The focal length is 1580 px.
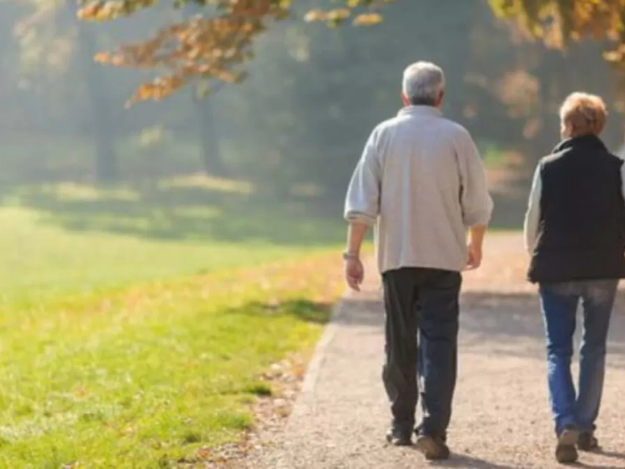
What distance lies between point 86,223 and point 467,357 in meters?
41.5

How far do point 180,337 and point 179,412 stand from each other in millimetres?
4896

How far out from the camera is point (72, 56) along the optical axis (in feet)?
258

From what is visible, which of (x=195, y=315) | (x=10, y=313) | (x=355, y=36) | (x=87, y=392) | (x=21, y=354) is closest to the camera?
(x=87, y=392)

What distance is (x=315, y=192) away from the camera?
2540 inches

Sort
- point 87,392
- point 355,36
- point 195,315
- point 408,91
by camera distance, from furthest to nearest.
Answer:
point 355,36
point 195,315
point 87,392
point 408,91

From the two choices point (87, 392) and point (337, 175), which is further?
point (337, 175)

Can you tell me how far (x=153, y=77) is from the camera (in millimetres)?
76206

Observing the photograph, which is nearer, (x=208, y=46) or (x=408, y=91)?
(x=408, y=91)

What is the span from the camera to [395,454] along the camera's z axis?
8.41 metres

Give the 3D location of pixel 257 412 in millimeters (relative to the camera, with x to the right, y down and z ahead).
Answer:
(-355, 1142, 10183)

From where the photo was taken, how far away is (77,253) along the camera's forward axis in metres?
39.6

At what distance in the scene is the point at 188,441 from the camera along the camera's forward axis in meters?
8.83

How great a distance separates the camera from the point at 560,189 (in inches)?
329

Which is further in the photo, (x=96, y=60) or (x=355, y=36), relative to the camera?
(x=355, y=36)

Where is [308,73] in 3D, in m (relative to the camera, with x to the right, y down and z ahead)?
(-0.14, -5.90, 58.21)

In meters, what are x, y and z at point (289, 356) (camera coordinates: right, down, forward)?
(-0.19, 1.04, 13.47)

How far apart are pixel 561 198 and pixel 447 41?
49505 mm

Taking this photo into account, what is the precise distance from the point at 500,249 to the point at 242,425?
72.6 ft

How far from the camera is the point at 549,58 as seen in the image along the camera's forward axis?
55.8 m

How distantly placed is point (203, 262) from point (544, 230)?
91.2 ft

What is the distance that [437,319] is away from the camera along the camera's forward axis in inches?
327

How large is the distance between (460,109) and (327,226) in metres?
8.03
